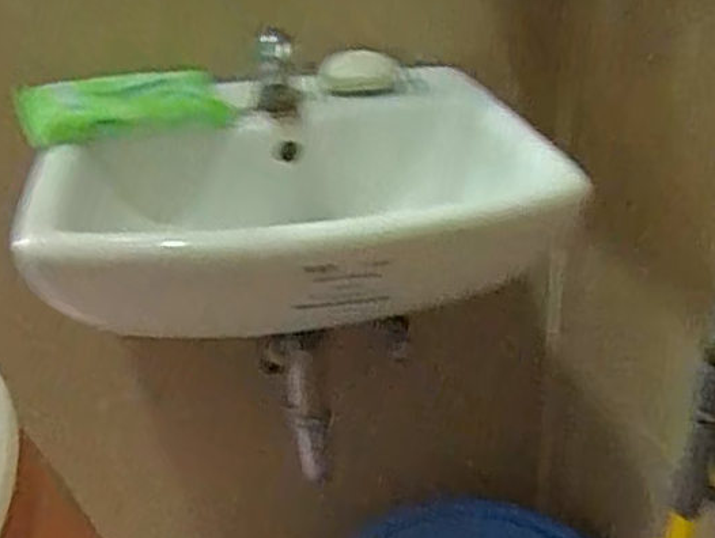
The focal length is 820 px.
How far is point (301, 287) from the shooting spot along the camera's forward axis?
1.894ft

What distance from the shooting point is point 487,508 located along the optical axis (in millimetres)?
1012

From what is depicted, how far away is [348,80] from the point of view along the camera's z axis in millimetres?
773

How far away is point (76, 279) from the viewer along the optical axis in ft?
1.871

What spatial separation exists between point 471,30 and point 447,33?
56mm

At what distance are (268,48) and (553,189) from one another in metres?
0.280

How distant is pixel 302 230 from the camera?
570 millimetres

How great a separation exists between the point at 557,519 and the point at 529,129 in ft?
1.699

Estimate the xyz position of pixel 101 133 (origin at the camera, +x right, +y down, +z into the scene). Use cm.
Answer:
(-22.1, -11.6, 70.4)

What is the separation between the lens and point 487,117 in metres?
0.736

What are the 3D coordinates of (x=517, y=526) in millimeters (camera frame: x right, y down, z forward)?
(191, 309, 988)

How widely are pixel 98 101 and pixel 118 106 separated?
2.0 centimetres

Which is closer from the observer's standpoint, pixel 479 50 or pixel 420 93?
pixel 479 50

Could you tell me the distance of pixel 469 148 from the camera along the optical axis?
0.772 metres

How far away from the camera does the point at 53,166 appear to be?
672 mm

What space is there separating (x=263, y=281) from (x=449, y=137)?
267 millimetres

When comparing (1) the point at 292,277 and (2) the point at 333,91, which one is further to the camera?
(2) the point at 333,91

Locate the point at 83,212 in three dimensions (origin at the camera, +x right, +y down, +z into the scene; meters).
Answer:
(-0.238, -0.049, 0.711)

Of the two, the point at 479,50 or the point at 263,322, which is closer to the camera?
the point at 263,322

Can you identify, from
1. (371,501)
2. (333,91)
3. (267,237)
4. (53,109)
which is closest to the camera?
(267,237)

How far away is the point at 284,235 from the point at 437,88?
0.933ft

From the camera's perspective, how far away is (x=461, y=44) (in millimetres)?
743

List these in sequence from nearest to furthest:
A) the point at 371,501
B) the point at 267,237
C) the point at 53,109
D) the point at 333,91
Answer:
1. the point at 267,237
2. the point at 53,109
3. the point at 333,91
4. the point at 371,501
